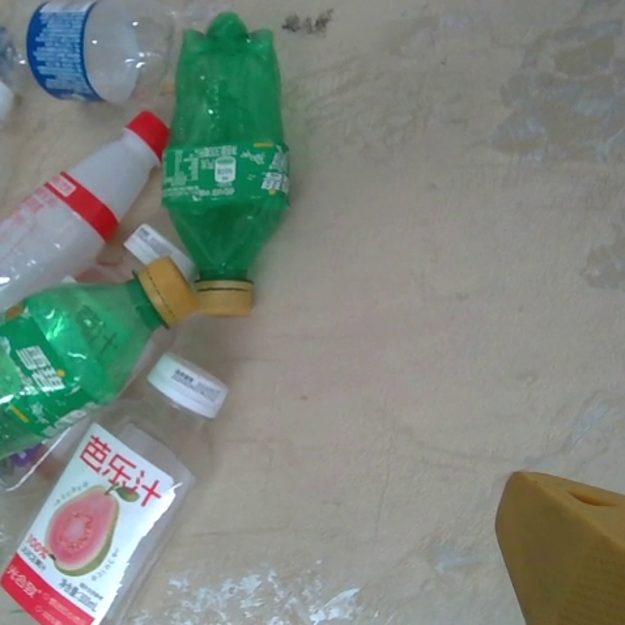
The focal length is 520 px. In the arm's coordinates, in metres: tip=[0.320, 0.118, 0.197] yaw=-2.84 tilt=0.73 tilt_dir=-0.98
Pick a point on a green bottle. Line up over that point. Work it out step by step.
Green bottle: at (228, 175)
Where the gripper would land: (334, 454)
Gap right in the image ≈ -0.045 m
Gap up in the image ≈ 0.142 m
Image right, in the arm's axes = (cos(yaw), sin(yaw)) = (cos(-2.84), sin(-2.84)) = (-0.955, -0.297)
Image up, in the arm's axes = (-sin(yaw), cos(yaw)) = (0.297, -0.955)
Move = gap right · image right + gap up · image up = -0.045 · (-0.955, -0.297) + 0.142 · (0.297, -0.955) = (0.085, -0.122) m
Target = tip + move = (0.320, 0.118) + (0.085, -0.122) = (0.405, -0.004) m
Length of the move = √(0.085² + (-0.122)²) = 0.149 m
Already lined up (within 0.02 m)? 0.149 ≥ 0.02, so no
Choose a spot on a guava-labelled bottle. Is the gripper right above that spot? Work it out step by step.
Guava-labelled bottle: at (97, 536)
Where the gripper would land: (334, 454)
Gap right in the image ≈ -0.108 m
Gap up in the image ≈ -0.037 m
Image right, in the arm's axes = (cos(yaw), sin(yaw)) = (cos(-2.84), sin(-2.84)) = (-0.955, -0.297)
Image up, in the arm's axes = (-sin(yaw), cos(yaw)) = (0.297, -0.955)
Move = gap right · image right + gap up · image up = -0.108 · (-0.955, -0.297) + (-0.037) · (0.297, -0.955) = (0.092, 0.067) m
Target = tip + move = (0.320, 0.118) + (0.092, 0.067) = (0.412, 0.185) m
Length of the move = √(0.092² + 0.067²) = 0.114 m
Lined up (within 0.02 m)? 0.114 ≥ 0.02, so no
